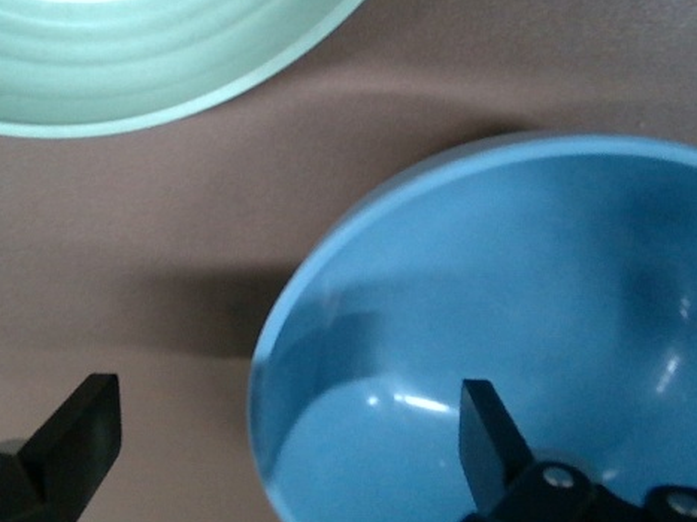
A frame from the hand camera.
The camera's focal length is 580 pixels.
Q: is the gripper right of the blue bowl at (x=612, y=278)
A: No
